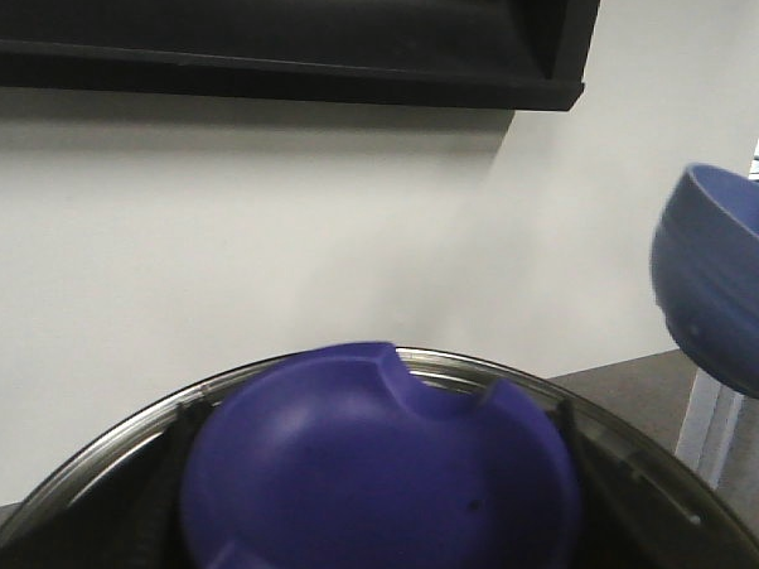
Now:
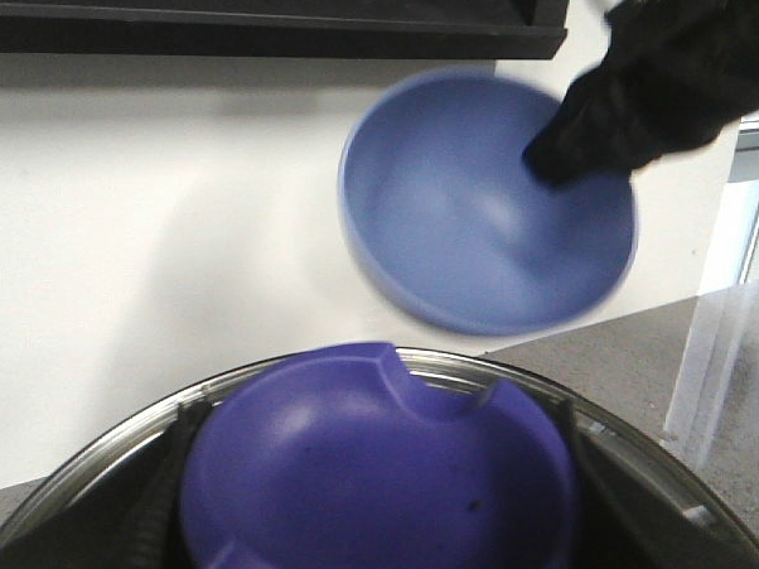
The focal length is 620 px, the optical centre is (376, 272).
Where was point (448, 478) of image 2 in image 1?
moved
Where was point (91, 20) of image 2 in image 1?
[150, 63]
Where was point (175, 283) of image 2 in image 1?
[204, 306]
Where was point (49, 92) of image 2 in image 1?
[102, 124]
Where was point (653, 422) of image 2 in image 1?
hidden
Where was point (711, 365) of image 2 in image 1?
[718, 410]
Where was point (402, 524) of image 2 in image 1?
moved
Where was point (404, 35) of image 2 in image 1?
[431, 85]
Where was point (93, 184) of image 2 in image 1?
[136, 210]
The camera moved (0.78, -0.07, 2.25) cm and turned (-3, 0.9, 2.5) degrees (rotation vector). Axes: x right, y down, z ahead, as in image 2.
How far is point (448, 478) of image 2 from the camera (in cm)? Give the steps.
Match in image 1: it moved, so can't triangulate
Depth ≈ 9.4 cm
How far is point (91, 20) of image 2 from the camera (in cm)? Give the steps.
Match in image 1: (150, 63)
Lens distortion: small
With the camera's turn undone = (150, 63) rotated by (3, -0.9, -2.5) degrees = (125, 35)
Shift in x = 125 − 91 = 34 px
Pixels from centre = 125 − 376 = -251 px
Depth = (focal length × move right − pixels from centre × move ahead) ÷ shift = (620 × 0.78 − (-251) × 2.25) ÷ 34 = (483.6 − (-564.75)) ÷ 34 = 1048.35 ÷ 34 = 30.8 cm
